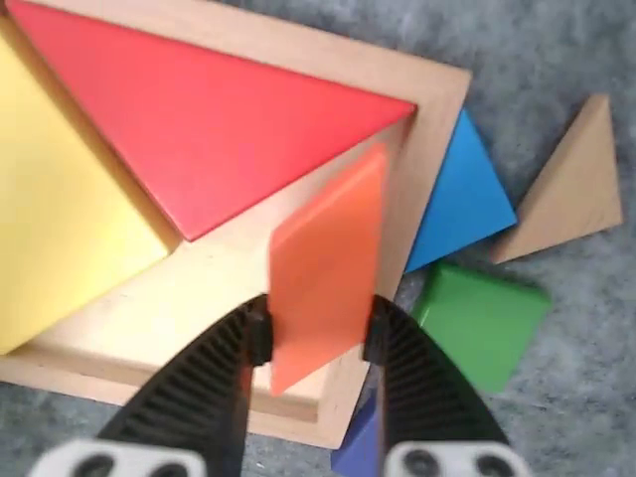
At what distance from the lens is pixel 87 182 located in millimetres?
118

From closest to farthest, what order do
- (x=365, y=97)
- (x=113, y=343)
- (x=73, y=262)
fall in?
(x=365, y=97), (x=73, y=262), (x=113, y=343)

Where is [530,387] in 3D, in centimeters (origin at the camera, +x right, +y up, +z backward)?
(7.1, -5.0, -14.8)

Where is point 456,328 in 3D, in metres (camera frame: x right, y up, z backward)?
(0.042, -0.028, -0.132)

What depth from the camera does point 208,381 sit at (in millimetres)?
91

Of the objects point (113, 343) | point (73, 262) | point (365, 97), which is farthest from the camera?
point (113, 343)

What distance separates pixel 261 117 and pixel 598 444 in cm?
15.7

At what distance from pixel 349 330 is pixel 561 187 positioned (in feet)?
0.214

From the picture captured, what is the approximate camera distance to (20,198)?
0.398 ft

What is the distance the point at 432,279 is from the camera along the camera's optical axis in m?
0.130

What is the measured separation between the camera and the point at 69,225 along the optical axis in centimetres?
12.3

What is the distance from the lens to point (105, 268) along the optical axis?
0.127 m

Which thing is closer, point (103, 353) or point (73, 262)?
point (73, 262)

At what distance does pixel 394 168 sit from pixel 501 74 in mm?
35

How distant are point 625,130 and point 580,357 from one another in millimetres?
71

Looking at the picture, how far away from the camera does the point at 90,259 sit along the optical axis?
127 millimetres

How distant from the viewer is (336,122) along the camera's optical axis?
10.9 cm

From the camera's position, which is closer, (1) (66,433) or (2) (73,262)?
(2) (73,262)

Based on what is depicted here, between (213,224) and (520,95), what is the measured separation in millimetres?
86

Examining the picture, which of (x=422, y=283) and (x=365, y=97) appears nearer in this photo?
(x=365, y=97)

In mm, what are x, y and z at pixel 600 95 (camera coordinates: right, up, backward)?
(70, 33, -110)

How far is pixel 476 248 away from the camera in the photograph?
0.131 meters

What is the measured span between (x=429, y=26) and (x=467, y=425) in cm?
8.9
